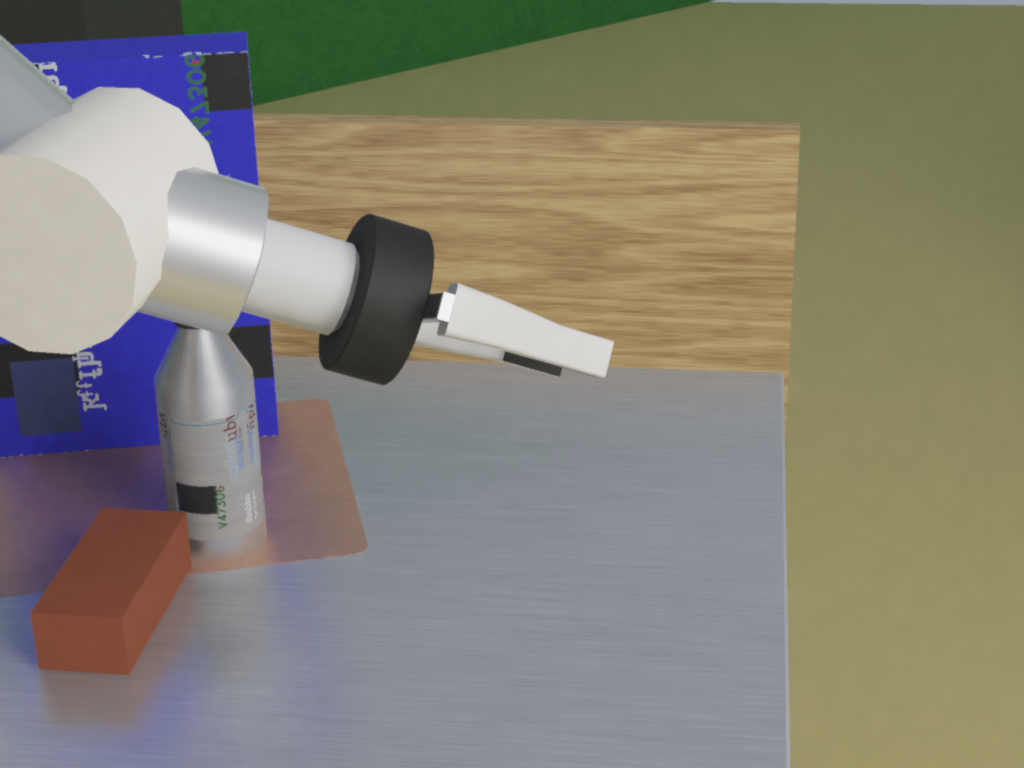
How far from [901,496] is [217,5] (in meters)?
2.406

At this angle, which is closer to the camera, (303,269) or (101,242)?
(101,242)

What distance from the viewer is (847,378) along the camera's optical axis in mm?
3250

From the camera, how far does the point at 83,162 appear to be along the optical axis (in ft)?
2.475

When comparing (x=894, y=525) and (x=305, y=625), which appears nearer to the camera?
(x=305, y=625)

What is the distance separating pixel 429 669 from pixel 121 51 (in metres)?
0.471

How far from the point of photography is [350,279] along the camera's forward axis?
823mm

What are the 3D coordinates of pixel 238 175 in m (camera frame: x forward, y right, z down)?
(1.295, -0.186, -0.142)

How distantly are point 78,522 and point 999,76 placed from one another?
13.065ft

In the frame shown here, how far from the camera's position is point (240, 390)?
118.6cm

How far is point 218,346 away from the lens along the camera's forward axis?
118.0cm

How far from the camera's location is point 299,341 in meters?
1.749

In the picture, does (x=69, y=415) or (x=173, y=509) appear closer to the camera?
(x=173, y=509)

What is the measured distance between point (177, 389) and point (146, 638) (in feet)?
0.506

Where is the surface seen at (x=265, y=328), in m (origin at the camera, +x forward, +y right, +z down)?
(1.345, -0.175, -0.039)

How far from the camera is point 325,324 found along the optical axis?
82.9cm

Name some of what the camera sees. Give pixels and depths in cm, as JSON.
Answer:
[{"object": "bottle", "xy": [211, 443], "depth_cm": 118.8}]

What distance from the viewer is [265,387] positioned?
1365 mm
